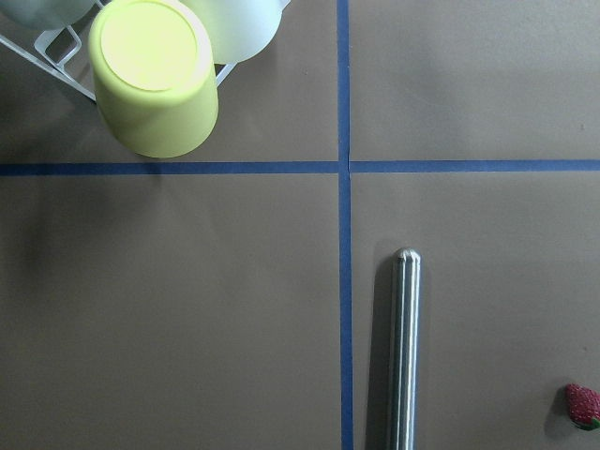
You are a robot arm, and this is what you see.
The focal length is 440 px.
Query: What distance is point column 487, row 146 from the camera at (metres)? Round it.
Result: about 0.37 m
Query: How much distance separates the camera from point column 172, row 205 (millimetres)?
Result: about 360 mm
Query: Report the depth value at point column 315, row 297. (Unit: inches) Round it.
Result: about 14 in
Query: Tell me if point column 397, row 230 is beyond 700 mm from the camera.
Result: no
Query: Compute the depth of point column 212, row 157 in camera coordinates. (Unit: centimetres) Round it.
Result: about 36 cm
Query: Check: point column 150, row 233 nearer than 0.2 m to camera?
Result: no
